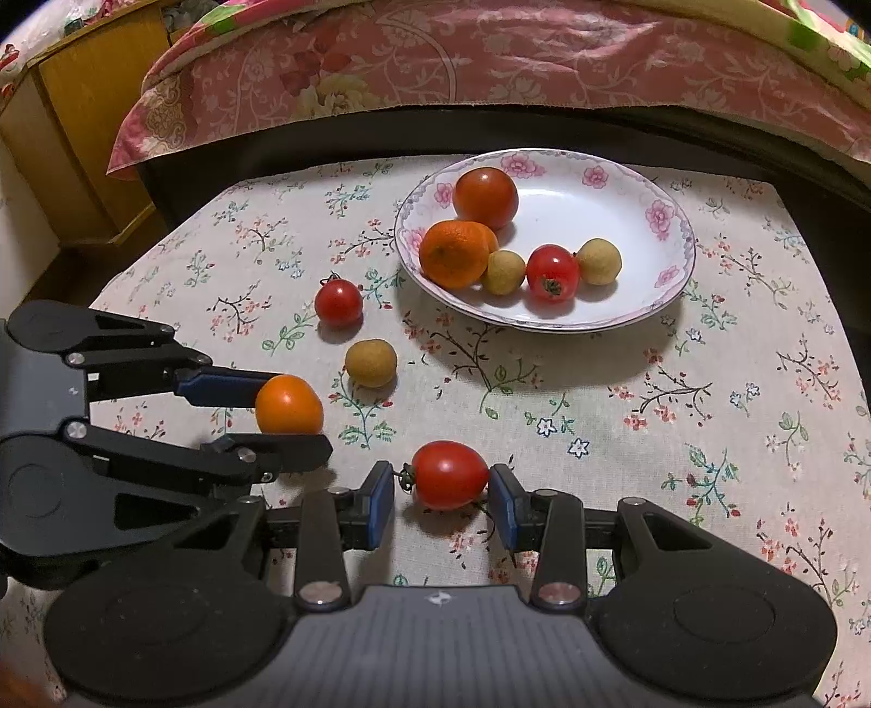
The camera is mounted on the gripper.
After applying np.flipud to the image, which would appear higher, the big tomato near (484, 196) or the tan round fruit near (371, 364)?
[A] the tan round fruit
[B] the big tomato
Answer: A
Compared with the left side of the image, does the right side show more or less of the plate near (639, 182)?
[A] more
[B] less
Answer: A
